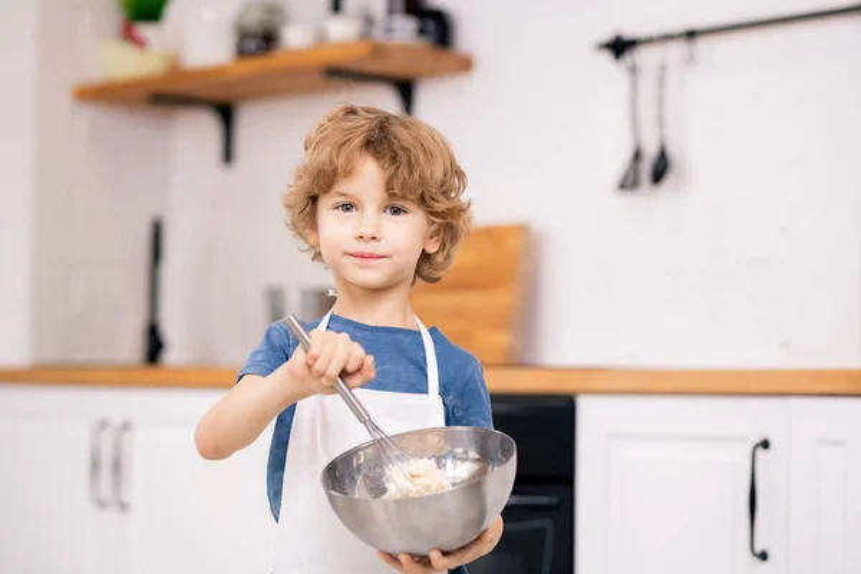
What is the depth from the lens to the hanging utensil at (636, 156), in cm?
246.5
